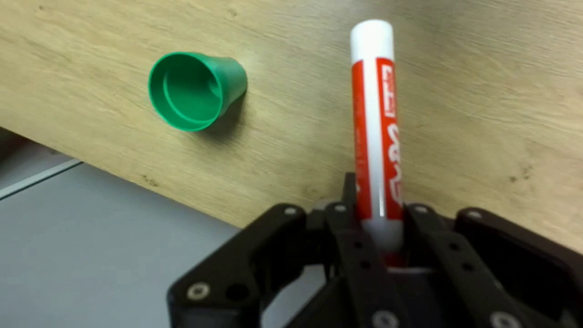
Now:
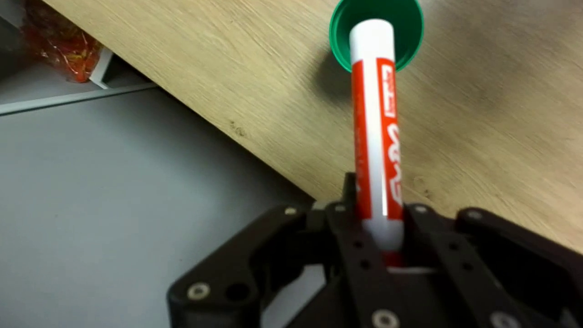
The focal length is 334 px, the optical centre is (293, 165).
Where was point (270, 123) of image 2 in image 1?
[174, 170]
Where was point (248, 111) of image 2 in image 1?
[153, 164]
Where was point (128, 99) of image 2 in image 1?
hidden
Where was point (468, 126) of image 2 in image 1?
[336, 134]
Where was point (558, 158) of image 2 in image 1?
[421, 144]
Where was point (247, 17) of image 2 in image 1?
[125, 88]
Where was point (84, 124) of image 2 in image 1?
[68, 189]
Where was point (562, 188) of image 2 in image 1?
[436, 170]
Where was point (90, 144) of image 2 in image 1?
[73, 207]
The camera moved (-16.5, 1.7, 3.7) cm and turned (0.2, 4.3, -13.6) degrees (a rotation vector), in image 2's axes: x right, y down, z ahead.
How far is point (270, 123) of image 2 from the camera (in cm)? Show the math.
Same point in image 1: (174, 170)
Lens distortion: small
Without the rotation = (174, 170) rotated by (-0.2, -4.3, 13.6) degrees = (147, 139)
Parallax in x = 147 - 270 = -123 px
Pixels from centre = 147 - 293 = -146 px
Depth = (focal length × move right - pixels from centre × move ahead) / parallax = (334 × (-16.5) - (-146) × 3.7) / (-123) = (-5511 - (-540.2)) / (-123) = -4970.8 / (-123) = 40.4 cm
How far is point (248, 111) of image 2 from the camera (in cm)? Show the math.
Same point in image 1: (153, 164)
Lens distortion: small
Without the rotation = (153, 164) rotated by (-0.2, -4.3, 13.6) degrees = (127, 128)
Parallax in x = 127 - 248 = -121 px
Pixels from centre = 127 - 293 = -166 px
Depth = (focal length × move right - pixels from centre × move ahead) / parallax = (334 × (-16.5) - (-166) × 3.7) / (-121) = (-5511 - (-614.2)) / (-121) = -4896.8 / (-121) = 40.5 cm
